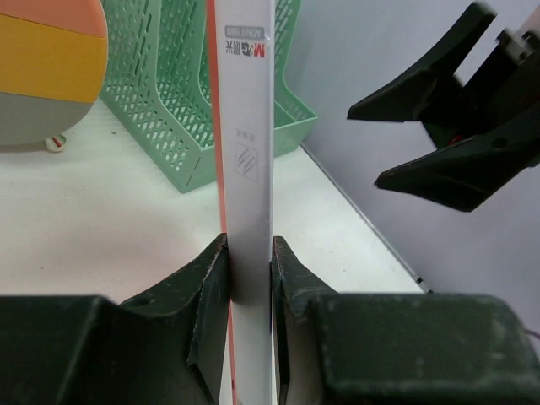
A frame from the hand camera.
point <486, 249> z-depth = 60 cm
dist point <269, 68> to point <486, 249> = 66 cm
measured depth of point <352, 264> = 57 cm
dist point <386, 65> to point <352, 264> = 40 cm
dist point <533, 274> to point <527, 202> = 13 cm
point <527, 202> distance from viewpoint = 55 cm
